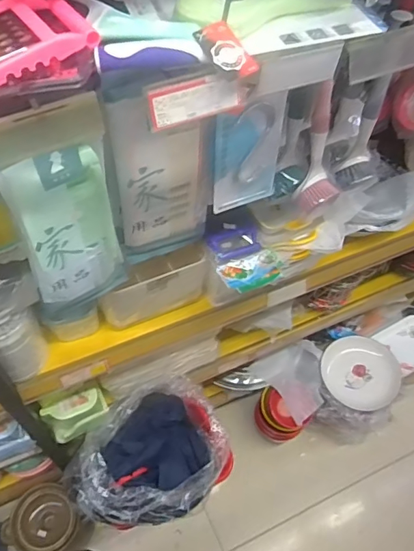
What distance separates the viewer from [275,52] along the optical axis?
18.48 inches

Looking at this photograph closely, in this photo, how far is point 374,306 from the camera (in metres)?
1.475

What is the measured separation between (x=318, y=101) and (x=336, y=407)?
101.0 cm

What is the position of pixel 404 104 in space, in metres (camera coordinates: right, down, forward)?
(0.369, -0.318, 0.900)

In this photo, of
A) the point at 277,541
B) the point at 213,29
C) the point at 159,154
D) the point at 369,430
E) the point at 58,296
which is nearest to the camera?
the point at 213,29

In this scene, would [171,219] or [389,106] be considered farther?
[389,106]

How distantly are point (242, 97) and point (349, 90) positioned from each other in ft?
1.084

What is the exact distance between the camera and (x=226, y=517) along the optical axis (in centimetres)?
141.6

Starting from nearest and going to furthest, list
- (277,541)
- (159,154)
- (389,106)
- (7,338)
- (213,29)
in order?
(213,29) < (159,154) < (7,338) < (389,106) < (277,541)

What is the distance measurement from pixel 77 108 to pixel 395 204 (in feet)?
2.555

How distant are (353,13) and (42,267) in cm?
46.4

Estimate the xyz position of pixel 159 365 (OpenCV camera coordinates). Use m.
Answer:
(-0.108, 0.205, 1.076)

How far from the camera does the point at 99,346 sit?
0.901 m

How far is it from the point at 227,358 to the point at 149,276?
18.77 inches

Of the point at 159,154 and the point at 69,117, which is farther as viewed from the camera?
the point at 159,154

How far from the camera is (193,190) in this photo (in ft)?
2.289

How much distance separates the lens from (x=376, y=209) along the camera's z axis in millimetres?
1008

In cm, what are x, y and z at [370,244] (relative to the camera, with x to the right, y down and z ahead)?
(36.4, -7.0, 106.4)

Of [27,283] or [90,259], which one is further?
[27,283]

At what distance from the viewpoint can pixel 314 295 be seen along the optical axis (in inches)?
49.49

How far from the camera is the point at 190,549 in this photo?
1357mm

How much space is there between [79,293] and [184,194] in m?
0.209

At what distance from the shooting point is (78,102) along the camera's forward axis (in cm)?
40.5
